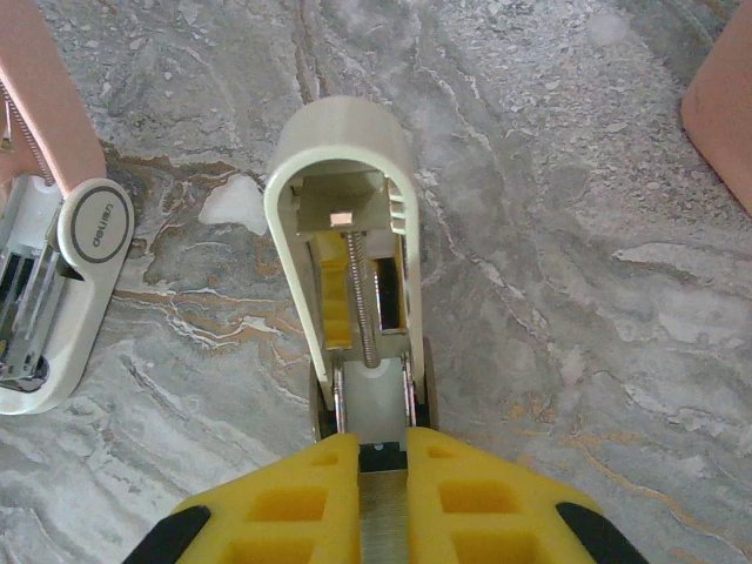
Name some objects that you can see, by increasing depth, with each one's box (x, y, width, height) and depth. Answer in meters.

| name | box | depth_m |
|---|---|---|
| pink plastic object | [0, 0, 106, 196] | 0.106 |
| pink and white stapler | [0, 0, 134, 415] | 0.112 |
| pink plastic object | [682, 0, 70, 213] | 0.114 |

